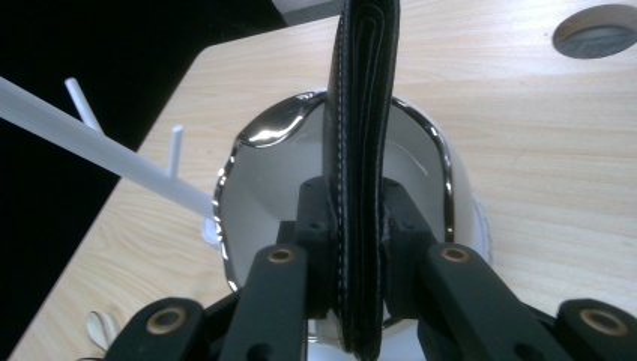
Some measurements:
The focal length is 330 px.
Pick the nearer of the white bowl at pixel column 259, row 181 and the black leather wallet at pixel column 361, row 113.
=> black leather wallet
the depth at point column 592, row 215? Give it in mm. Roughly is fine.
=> 179
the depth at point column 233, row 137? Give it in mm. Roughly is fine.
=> 396
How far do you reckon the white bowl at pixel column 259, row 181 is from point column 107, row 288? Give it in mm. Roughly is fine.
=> 310
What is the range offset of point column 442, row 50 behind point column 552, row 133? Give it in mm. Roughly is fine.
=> 81
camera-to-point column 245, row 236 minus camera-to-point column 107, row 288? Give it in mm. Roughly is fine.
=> -192
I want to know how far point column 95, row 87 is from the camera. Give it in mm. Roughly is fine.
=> 684
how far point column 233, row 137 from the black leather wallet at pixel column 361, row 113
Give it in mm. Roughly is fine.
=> 333
